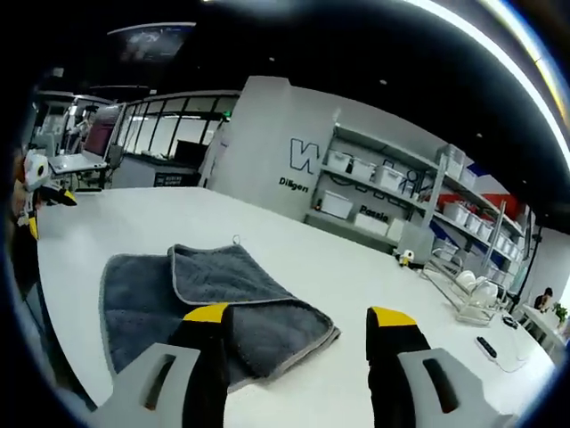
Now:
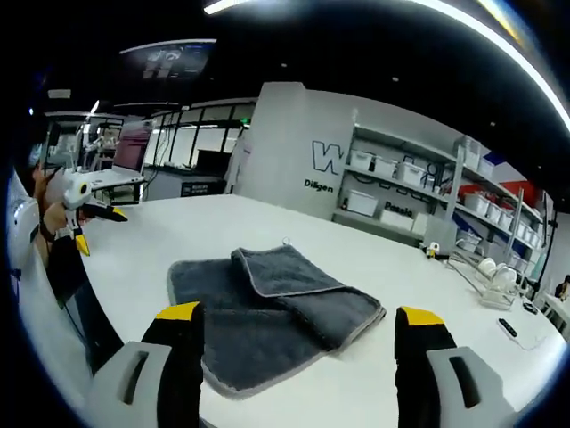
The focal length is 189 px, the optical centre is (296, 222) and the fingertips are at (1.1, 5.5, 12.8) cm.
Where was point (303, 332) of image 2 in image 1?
[228, 351]
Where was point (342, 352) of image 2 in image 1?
[273, 381]
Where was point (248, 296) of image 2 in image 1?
[176, 301]
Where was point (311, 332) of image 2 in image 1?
[235, 353]
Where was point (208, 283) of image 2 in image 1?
[141, 281]
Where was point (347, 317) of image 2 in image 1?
[284, 340]
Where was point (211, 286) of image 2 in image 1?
[143, 285]
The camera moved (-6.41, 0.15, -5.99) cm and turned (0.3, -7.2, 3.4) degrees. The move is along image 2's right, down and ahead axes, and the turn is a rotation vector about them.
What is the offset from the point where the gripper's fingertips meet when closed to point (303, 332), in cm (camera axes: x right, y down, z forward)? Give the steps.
Same point in image 1: (228, 351)
Lens distortion: too large to triangulate
Estimated depth: about 26.2 cm
Right of the camera: about 1.0 cm
Down from the camera: about 17.2 cm
From the fingertips = (right, down, depth) - fingertips = (1.0, 17.2, 26.2) - (1.1, 5.5, 12.8) = (-0.1, 11.7, 13.4) cm
Would the fingertips close on that exact spot? no
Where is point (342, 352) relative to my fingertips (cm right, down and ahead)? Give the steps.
Same point in image 1: (273, 381)
Lens distortion: too large to triangulate
Estimated depth: about 23.9 cm
Right of the camera: about 7.2 cm
Down from the camera: about 20.3 cm
From the fingertips = (right, down, depth) - fingertips = (7.2, 20.3, 23.9) - (1.1, 5.5, 12.8) = (6.1, 14.8, 11.1) cm
Would the fingertips close on that exact spot? no
